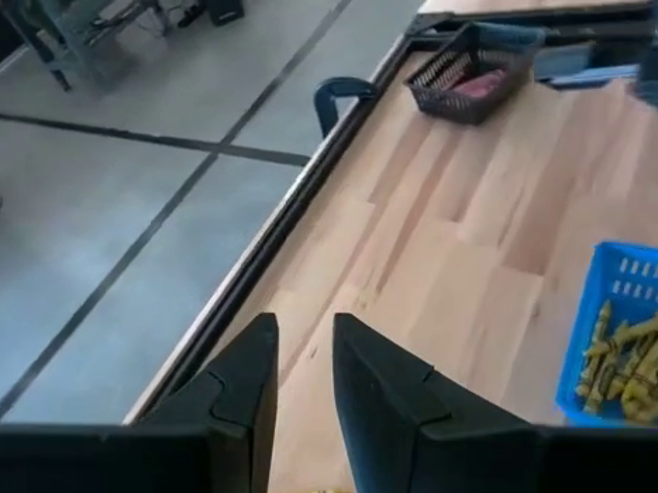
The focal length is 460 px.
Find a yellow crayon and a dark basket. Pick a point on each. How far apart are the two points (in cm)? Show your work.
Yellow crayon: at (588, 375), depth ≈ 34.9 cm
Dark basket: at (486, 48), depth ≈ 63.8 cm
Offset across the image ≈ 39.1 cm
Depth offset = 63.8 - 34.9 = 28.9 cm
Distance = sqrt(offset across the image^2 + depth offset^2) = sqrt(39.1^2 + 28.9^2) = 48.6 cm
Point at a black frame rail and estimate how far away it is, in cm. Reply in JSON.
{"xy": [616, 27], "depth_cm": 58.3}
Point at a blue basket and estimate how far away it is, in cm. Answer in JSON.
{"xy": [650, 279], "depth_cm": 35.8}
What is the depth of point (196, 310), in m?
1.747
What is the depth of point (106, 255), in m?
2.174
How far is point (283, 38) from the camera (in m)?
3.055
